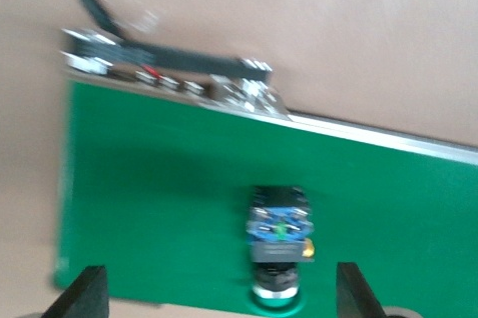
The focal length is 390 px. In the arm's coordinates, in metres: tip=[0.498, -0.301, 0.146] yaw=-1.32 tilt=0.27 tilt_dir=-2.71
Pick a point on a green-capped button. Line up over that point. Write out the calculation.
Green-capped button: pixel (279, 248)
Going straight down, the gripper lands at: (224, 176)
Error right in the picture: about 0.033 m
Error up in the picture: about -0.045 m
Picture right, in the arm's axes = (cos(yaw), sin(yaw)) = (cos(-1.32), sin(-1.32)) = (0.248, -0.969)
Picture up, in the arm's axes = (-sin(yaw), cos(yaw)) = (0.969, 0.248)
Move = error right * picture right + error up * picture up = 0.033 * (0.248, -0.969) + (-0.045) * (0.969, 0.248) = (-0.035, -0.043) m
Goal = tip + move = (0.498, -0.301) + (-0.035, -0.043) = (0.463, -0.344) m
Distance to move = sqrt((-0.035)^2 + (-0.043)^2) = 0.055 m
Lined up already (within 0.02 m)? 0.055 >= 0.02, so no
